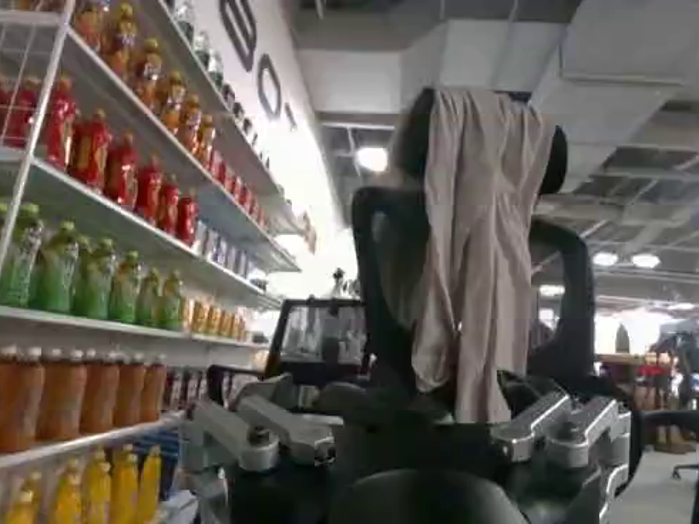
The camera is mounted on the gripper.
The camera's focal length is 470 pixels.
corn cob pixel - no corn cob in this image
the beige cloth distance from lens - 458 millimeters
